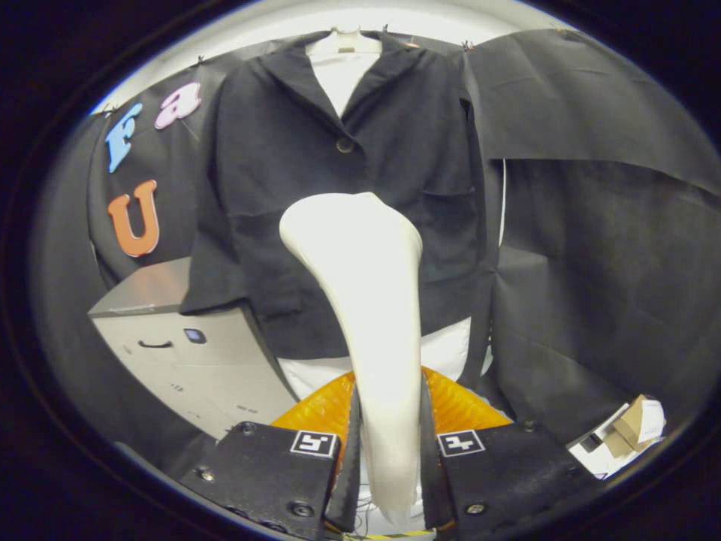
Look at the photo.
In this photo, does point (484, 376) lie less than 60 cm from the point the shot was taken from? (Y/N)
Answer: N
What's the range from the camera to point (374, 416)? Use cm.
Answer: 10.2 cm.
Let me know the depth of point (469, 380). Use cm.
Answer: Approximately 116.9 cm.
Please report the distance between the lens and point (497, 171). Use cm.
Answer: Close to 78.6 cm.
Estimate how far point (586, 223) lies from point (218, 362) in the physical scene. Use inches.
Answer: I get 40.7 in.
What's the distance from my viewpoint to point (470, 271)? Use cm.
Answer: The camera is 34.9 cm from point (470, 271).
